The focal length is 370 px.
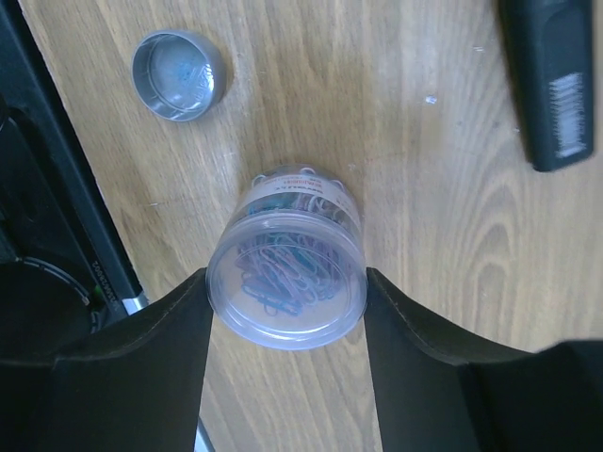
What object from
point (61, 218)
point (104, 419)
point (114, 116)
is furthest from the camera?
point (61, 218)

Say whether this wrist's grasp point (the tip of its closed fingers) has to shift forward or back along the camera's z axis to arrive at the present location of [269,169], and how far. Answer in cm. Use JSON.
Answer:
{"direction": "forward", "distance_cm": 2.0}

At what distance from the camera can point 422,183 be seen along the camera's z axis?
17.0 cm

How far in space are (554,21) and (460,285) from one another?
0.12 meters

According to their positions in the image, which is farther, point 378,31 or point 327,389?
point 327,389

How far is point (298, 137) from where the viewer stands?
0.16 metres

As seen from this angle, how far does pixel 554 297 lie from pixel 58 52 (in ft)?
0.87

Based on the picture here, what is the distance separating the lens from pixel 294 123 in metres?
0.16

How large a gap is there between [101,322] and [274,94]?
0.517 ft

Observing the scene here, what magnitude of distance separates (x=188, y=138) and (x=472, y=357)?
0.470 feet

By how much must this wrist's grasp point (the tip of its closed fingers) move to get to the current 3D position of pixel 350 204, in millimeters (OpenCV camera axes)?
(26, -29, 9)

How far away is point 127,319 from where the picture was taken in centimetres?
9.5

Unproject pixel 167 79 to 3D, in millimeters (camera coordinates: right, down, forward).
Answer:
(-54, -58, 144)

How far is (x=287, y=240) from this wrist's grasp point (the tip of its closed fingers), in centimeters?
2.6

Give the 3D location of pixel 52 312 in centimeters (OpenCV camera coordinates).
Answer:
(-11.9, 4.0, 17.3)

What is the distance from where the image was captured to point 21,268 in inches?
6.96

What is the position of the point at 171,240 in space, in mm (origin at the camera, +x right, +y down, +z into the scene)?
(-68, 7, 191)

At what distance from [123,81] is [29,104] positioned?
0.05 metres

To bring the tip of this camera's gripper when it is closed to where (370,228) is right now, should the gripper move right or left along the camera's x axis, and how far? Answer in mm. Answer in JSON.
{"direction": "right", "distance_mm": 39}

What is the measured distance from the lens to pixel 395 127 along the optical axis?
15.8cm

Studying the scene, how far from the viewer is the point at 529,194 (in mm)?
170

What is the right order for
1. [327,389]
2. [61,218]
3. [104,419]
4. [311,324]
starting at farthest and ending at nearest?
[327,389] > [61,218] > [311,324] > [104,419]

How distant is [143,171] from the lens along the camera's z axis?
17.3cm

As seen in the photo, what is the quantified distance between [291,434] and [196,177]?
207 millimetres

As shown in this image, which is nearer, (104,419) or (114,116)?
(104,419)

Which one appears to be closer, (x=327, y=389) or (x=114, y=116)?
(x=114, y=116)

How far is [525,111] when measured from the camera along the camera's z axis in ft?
0.48
